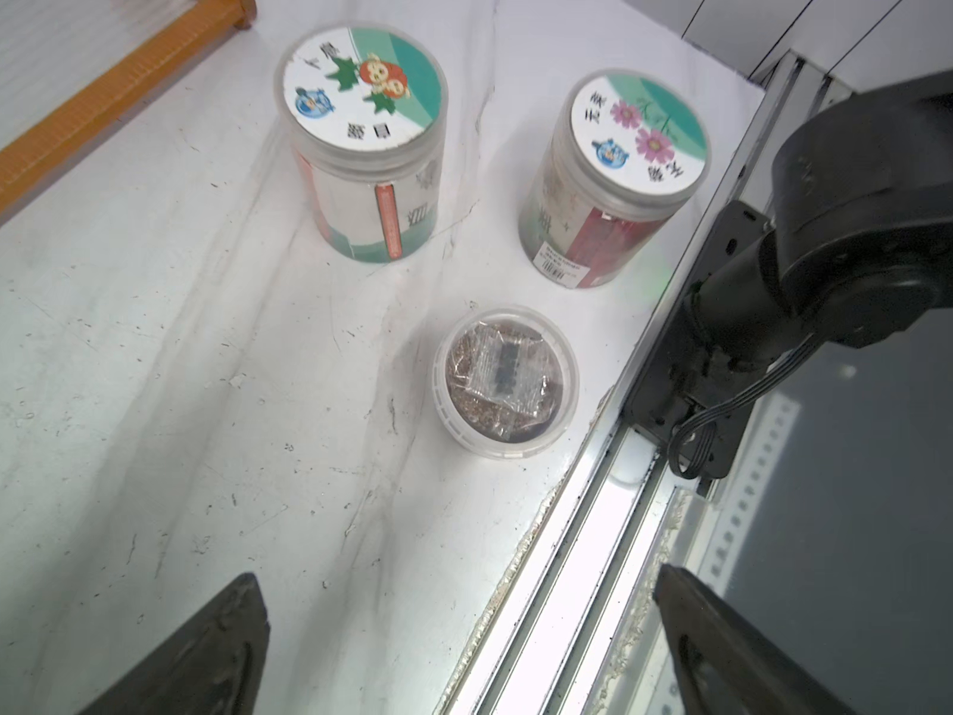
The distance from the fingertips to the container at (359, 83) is 19 centimetres.
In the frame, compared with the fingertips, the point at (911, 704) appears lower.
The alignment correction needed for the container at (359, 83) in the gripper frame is 4 centimetres left and 11 centimetres up.
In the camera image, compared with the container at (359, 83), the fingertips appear lower.
